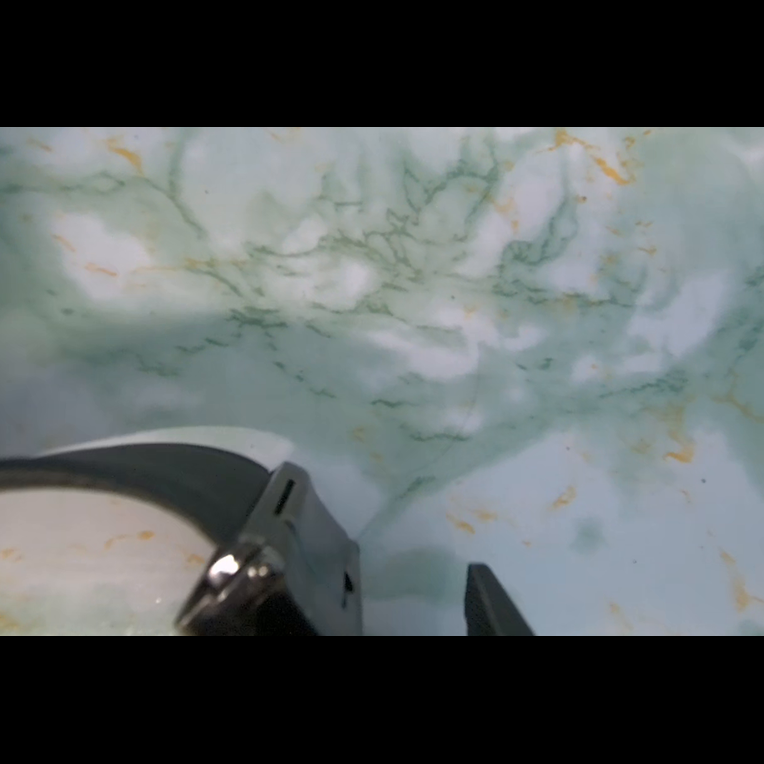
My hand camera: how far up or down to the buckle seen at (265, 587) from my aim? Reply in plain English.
0.030 m up relative to the gripper axis.
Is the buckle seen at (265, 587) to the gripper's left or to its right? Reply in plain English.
left
